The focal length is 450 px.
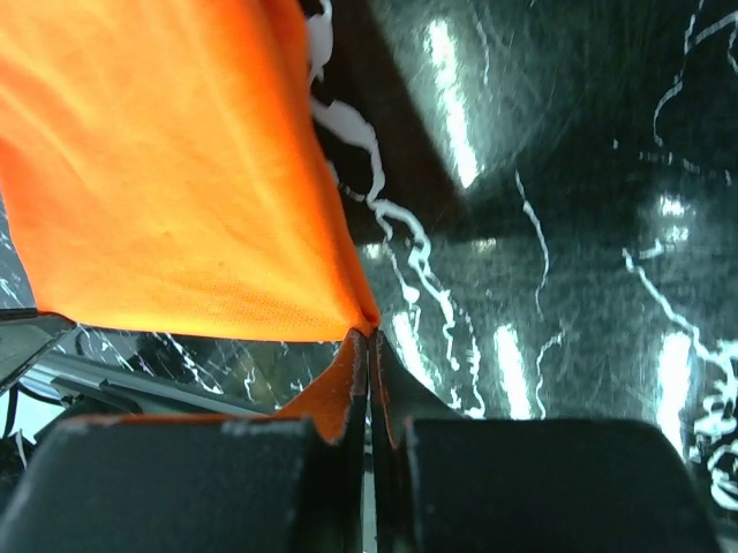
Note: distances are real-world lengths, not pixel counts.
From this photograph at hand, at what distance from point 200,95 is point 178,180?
3.9cm

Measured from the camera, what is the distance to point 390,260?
0.587 feet

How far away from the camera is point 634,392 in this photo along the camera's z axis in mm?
158

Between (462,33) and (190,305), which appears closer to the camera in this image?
(462,33)

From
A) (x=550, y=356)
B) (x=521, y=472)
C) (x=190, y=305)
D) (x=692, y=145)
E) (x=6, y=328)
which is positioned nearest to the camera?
(x=521, y=472)

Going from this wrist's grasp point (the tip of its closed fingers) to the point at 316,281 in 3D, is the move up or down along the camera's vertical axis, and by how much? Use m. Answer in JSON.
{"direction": "up", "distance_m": 0.019}

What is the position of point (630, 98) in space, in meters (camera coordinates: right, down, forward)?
(0.063, -0.045, 0.110)

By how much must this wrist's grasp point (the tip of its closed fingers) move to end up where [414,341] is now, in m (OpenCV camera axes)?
(0.020, 0.007, 0.050)

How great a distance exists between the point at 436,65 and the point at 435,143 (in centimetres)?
2.3

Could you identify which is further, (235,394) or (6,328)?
(235,394)

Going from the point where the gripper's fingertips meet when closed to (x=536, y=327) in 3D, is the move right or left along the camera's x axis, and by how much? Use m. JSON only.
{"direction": "right", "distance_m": 0.061}

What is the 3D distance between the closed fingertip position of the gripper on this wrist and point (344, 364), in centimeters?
3.9

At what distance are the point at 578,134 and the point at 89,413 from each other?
0.547 m

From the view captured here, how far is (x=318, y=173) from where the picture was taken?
0.475 feet

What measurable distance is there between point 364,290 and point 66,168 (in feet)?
0.528

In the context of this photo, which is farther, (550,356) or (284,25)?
(550,356)

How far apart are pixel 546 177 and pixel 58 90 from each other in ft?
0.644

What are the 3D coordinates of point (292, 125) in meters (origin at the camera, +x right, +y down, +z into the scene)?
(-0.025, -0.049, 0.140)

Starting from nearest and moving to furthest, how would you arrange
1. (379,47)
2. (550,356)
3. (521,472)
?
1. (521,472)
2. (379,47)
3. (550,356)

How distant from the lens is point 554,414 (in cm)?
18.3

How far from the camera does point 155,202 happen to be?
0.615 ft

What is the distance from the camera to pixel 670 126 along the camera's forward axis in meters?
0.109

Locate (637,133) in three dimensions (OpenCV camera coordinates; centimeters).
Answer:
(6.7, -3.8, 11.3)

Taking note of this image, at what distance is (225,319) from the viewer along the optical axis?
0.188m

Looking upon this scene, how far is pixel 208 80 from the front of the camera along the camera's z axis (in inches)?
5.68

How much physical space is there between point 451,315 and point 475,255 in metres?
0.032

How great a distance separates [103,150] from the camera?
190 millimetres
